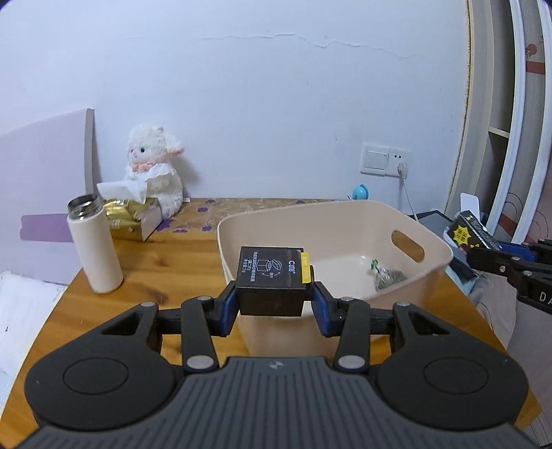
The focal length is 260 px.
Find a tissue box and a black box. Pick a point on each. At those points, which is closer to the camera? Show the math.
Tissue box: pixel (133, 220), depth ≈ 47.4 cm
Black box: pixel (271, 287), depth ≈ 13.1 cm
Comparison: 13.1 < 47.4
Answer: black box
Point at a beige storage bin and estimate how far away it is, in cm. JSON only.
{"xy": [342, 236], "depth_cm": 44.5}
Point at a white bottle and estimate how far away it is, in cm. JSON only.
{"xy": [87, 220], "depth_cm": 28.6}
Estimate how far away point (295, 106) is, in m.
0.62
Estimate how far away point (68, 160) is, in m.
0.52
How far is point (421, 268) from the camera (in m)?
0.35
